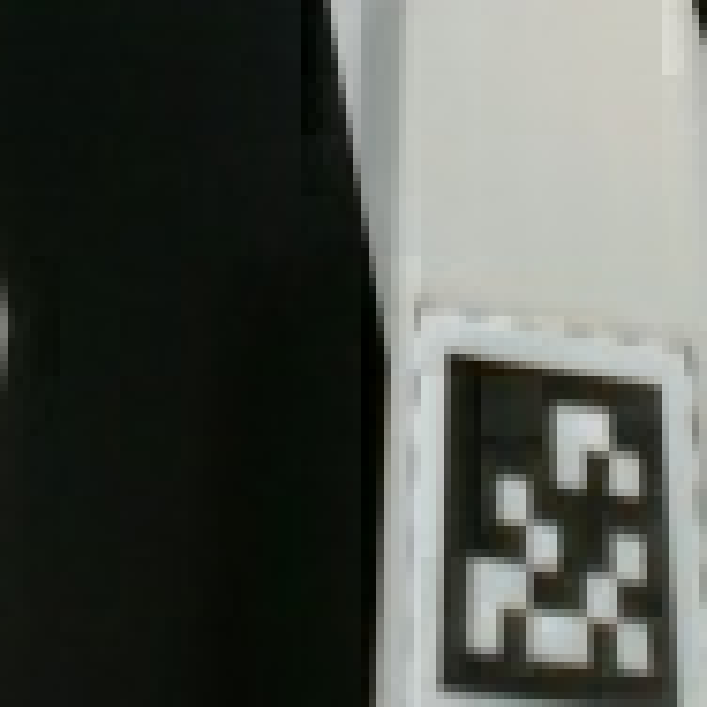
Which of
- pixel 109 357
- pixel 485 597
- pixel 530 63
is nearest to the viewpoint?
pixel 485 597

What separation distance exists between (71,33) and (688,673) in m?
0.101

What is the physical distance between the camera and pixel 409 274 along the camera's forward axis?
109 mm

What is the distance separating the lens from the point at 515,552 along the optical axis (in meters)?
0.098

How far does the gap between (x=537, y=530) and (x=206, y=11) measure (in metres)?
0.082

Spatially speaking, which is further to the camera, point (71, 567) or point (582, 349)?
point (71, 567)

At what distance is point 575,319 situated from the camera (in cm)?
10.8

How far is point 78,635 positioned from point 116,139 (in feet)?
0.137

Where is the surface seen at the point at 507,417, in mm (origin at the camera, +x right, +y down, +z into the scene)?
(13, 3, 103)

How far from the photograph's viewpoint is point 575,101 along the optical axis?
11.9 centimetres

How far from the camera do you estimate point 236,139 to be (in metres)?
0.156

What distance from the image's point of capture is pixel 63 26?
16.3cm

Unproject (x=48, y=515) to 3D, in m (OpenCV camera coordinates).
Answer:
(-0.033, 0.010, 0.134)

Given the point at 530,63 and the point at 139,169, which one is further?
the point at 139,169

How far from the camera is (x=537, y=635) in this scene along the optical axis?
0.094 metres

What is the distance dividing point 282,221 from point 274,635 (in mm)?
34

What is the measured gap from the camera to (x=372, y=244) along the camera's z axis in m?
0.150

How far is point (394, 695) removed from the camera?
3.63 inches

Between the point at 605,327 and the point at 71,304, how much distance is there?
0.222 feet

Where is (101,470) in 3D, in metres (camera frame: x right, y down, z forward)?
(-0.028, 0.007, 0.136)

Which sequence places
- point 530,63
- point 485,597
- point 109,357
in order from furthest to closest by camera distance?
point 109,357 > point 530,63 > point 485,597

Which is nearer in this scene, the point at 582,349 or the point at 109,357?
the point at 582,349

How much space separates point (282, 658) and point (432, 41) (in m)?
0.040
